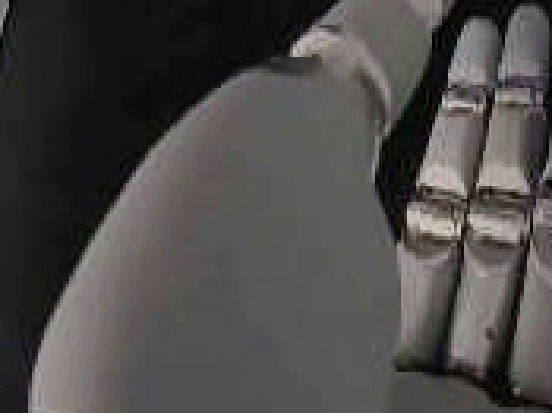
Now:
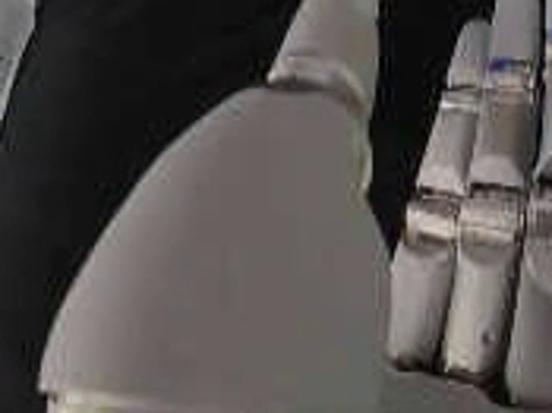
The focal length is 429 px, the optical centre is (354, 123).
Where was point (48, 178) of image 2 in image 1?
[40, 156]
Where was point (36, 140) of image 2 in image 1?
[23, 121]
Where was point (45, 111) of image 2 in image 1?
[29, 91]
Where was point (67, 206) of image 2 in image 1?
[61, 180]
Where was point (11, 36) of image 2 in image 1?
out of view
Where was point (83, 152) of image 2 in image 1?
[71, 124]
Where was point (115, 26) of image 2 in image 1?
out of view
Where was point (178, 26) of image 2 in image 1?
out of view
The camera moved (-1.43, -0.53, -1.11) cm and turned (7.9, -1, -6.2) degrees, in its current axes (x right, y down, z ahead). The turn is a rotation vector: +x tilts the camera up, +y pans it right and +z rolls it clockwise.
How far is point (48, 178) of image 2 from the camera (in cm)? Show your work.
Same point in image 1: (40, 156)
Lens distortion: too large to triangulate
Depth ≈ 114.0 cm
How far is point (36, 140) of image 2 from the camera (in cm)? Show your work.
Same point in image 1: (23, 121)
Lens distortion: too large to triangulate
Depth ≈ 122.8 cm
